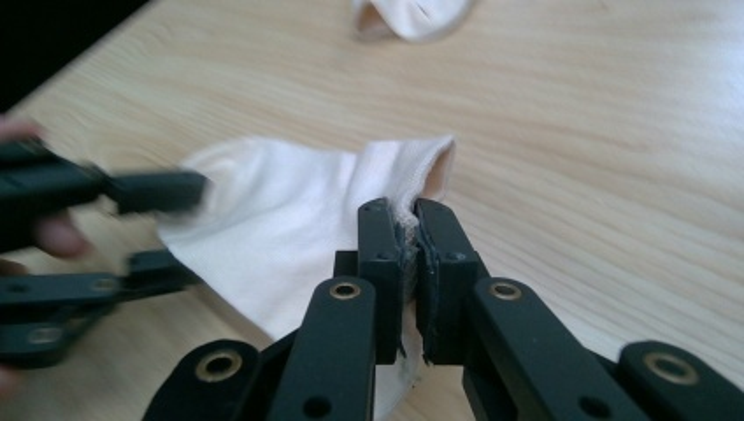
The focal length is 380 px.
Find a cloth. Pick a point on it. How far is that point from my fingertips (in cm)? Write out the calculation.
Where the fingertips would meet: pixel (401, 232), depth ≈ 11.2 cm
Cloth: pixel (420, 20), depth ≈ 24.2 cm
Ahead = object depth - fingertip depth = 24.2 - 11.2 = 13.0 cm
Right of the fingertips ≈ 2.2 cm
Down from the fingertips ≈ -12.8 cm
Straight-line distance = sqrt(ahead^2 + right^2 + down^2) = sqrt(13.0^2 + 2.2^2 + (-12.8)^2) = 18.4 cm
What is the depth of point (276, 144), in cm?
20.4
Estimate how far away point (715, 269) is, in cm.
13.0
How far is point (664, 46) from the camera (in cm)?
18.8
